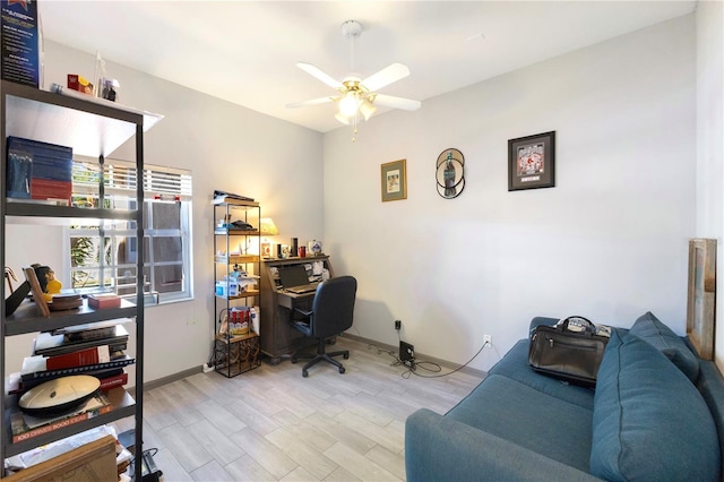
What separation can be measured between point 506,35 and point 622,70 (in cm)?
92

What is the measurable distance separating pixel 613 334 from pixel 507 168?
1.65 m

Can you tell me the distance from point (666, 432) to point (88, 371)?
6.40ft

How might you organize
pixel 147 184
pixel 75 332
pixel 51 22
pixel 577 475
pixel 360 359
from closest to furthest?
pixel 577 475 → pixel 75 332 → pixel 51 22 → pixel 147 184 → pixel 360 359

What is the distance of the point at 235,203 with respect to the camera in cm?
311

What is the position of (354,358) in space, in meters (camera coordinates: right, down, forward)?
(-0.08, 1.35, 3.52)

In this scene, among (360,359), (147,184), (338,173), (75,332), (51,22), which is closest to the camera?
(75,332)

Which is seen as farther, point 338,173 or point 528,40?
point 338,173

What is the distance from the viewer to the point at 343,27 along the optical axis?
7.04ft

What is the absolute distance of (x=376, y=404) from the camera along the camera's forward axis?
2561mm

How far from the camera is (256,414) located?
2.40 metres

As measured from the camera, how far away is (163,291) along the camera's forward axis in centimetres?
301

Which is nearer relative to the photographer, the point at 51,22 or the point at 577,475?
the point at 577,475

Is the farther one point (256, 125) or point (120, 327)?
point (256, 125)

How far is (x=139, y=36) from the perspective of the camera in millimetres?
2260

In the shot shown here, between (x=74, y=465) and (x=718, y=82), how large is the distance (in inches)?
121

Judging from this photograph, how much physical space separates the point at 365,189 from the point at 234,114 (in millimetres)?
1743

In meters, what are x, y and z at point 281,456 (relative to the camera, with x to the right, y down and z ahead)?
(-0.52, 1.38, 1.96)

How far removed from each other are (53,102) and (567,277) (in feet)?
10.5

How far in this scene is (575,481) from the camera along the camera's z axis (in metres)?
0.84

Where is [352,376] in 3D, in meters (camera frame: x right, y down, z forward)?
(-0.10, 1.36, 3.07)

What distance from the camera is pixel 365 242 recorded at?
3.98 metres

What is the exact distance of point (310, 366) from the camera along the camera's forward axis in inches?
123
